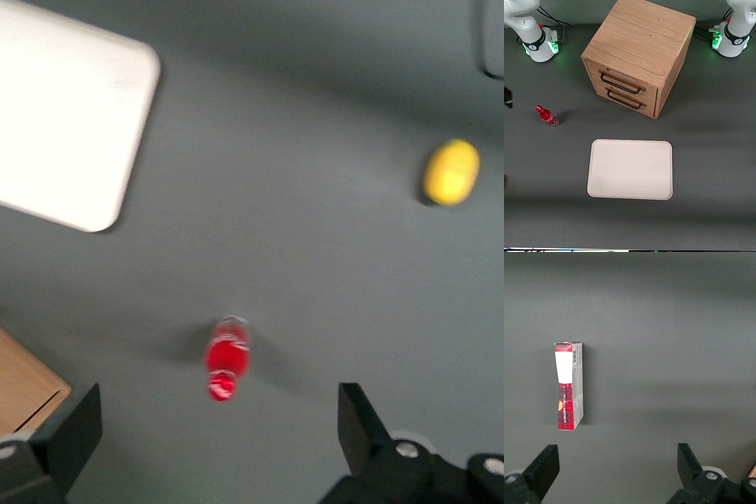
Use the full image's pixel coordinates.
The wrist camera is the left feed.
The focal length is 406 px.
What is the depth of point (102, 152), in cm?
57.7
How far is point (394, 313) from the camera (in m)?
0.604
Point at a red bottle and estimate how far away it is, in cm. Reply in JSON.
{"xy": [226, 357], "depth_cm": 48.0}
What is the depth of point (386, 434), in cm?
10.7
